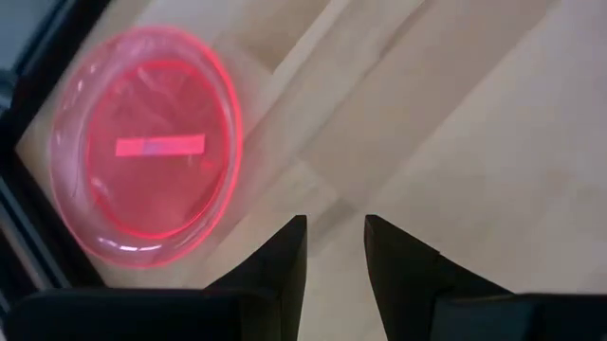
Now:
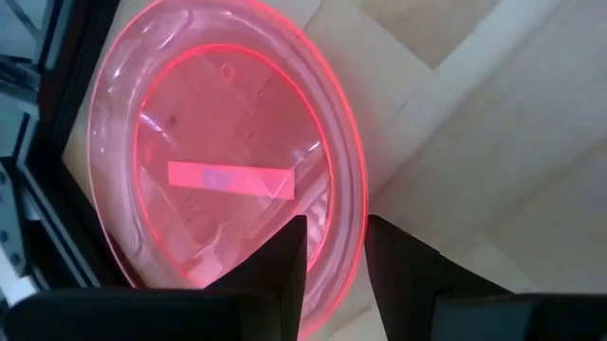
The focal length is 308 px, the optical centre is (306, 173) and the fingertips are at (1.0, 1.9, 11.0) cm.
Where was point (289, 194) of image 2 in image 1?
[200, 150]
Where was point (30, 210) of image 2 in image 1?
out of view
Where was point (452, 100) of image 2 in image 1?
[280, 90]
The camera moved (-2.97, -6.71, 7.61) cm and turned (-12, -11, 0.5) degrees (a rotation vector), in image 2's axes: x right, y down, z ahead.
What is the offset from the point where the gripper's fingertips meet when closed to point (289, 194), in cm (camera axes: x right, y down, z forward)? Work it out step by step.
Match in image 1: (200, 150)
Lens distortion: small
Corrected for the turn = (200, 150) rotated by (12, 11, -0.5) degrees = (260, 86)
Parallax in y = 86 − 194 = -108 px
Pixels from centre = 86 − 173 = -87 px
Depth = (focal length × move down − pixels from centre × move ahead) ÷ parallax = (308 × (-6.71) − (-87) × 7.61) ÷ (-108) = (-2066.68 − (-662.07)) ÷ (-108) = -1404.61 ÷ (-108) = 13.0 cm
Right of the camera = (x − centre x) × depth ÷ focal length = (289 − 306) × 13.0 ÷ 308 = -0.7 cm
Down from the camera = (y − centre y) × depth ÷ focal length = (194 − 173) × 13.0 ÷ 308 = 0.9 cm
From the fingertips = (right, down, depth) − fingertips = (-0.7, 0.9, 13.0) − (1.0, 1.9, 11.0) = (-1.7, -1.0, 2.0) cm
Is that point where the fingertips would close? no
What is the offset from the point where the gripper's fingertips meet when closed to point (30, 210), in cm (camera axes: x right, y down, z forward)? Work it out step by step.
Match in image 1: out of view, so can't triangulate
Depth by eye ≈ 21.5 cm
Right of the camera ≈ -19.5 cm
Down from the camera ≈ 2.6 cm
From the fingertips = (right, down, depth) − fingertips = (-19.5, 2.6, 21.5) − (1.0, 1.9, 11.0) = (-20.5, 0.7, 10.5) cm
Is that point where the fingertips would close? no
